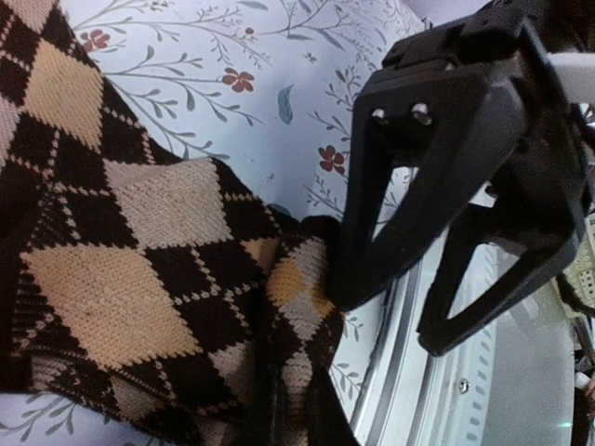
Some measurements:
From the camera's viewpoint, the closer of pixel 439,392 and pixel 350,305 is pixel 350,305.
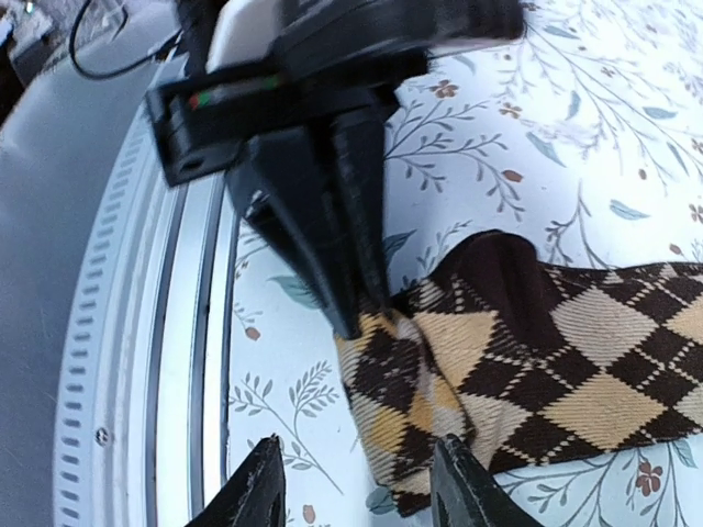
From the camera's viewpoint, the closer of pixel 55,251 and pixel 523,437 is pixel 523,437.
